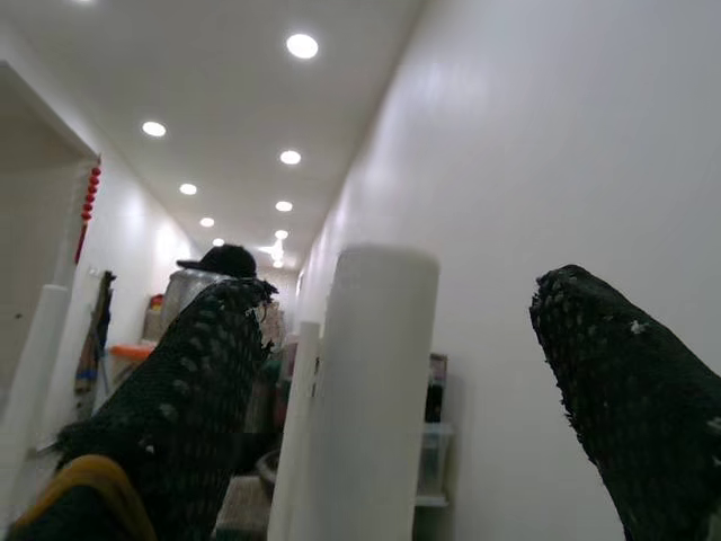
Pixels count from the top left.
Operator: Find the distance between pixel [581, 365] and the camera. (in meters)
Robot: Approximately 0.080 m.
Operator: For this image, determine the depth of pixel [696, 475]. (in meters)
Robot: Approximately 0.059 m.
Operator: How far is pixel [621, 309] from me, looking through this camera, in meters?
Robot: Approximately 0.077 m.
Operator: Give the depth of pixel [201, 338] relative to the camera. (in meters)
Robot: Approximately 0.072 m.
Operator: I'd like to know the distance between pixel [661, 500] and pixel [626, 471]. (in meters)
Robot: Approximately 0.006 m.
Operator: Pixel [661, 500] is how far from the camera, in meters?
Robot: Approximately 0.064 m.
Operator: Does the gap between the lens and pixel [608, 343] exceed 0.033 m?
Robot: Yes.
